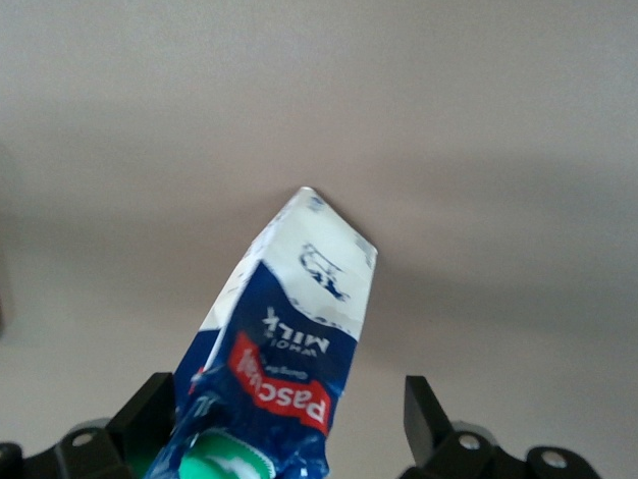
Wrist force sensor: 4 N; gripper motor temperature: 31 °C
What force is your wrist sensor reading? My wrist force sensor is reading 4 N.
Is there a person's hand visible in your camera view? No, there is no hand in view.
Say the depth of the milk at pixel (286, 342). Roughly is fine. 16 cm
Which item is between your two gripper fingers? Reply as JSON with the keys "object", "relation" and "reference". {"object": "blue and white carton", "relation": "between", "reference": "black gripper fingers"}
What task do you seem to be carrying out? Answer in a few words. Handling a milk carton
